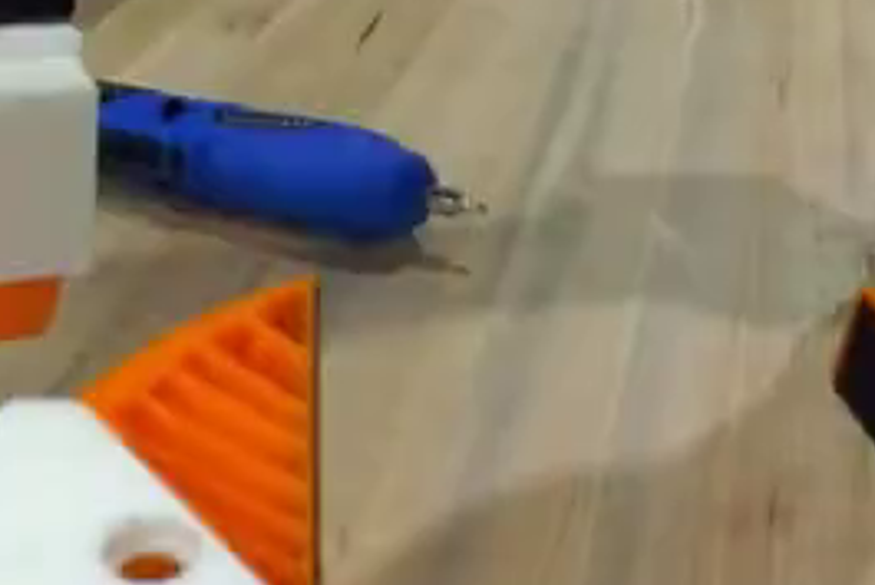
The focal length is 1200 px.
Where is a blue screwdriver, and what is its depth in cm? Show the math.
Position in the image: (302, 173)
Edge pixels: (278, 224), (297, 117)
Apparent span = √((297 − 278)² + (224 − 117)²) = 109 px
True span ≈ 4.5 cm
Distance from the camera = focal length × true span / apparent span = 1200 × 4.5 / 109 = 49.5 cm
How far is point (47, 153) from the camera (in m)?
0.303
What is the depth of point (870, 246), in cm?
51.9
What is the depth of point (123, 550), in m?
0.139
